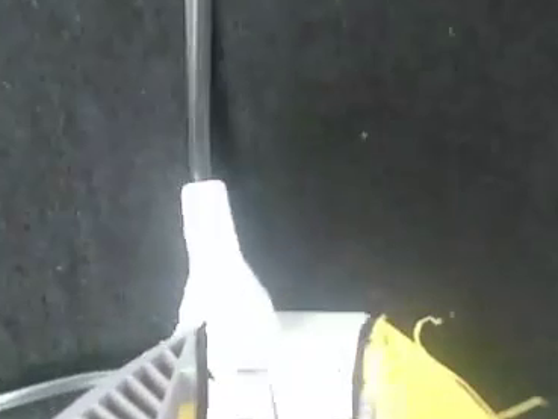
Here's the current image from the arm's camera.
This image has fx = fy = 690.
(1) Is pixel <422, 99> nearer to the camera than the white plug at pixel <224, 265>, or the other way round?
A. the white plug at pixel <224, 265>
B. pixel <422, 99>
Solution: A
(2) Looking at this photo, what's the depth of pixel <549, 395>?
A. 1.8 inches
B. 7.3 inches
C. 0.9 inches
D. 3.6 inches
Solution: B
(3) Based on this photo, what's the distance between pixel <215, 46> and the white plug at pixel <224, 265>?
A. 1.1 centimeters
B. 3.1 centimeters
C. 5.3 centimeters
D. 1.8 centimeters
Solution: C
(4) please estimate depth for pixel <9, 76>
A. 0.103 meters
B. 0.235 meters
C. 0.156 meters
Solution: C
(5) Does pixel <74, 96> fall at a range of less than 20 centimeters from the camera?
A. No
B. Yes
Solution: B
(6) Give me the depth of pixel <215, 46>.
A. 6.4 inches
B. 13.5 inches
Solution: A
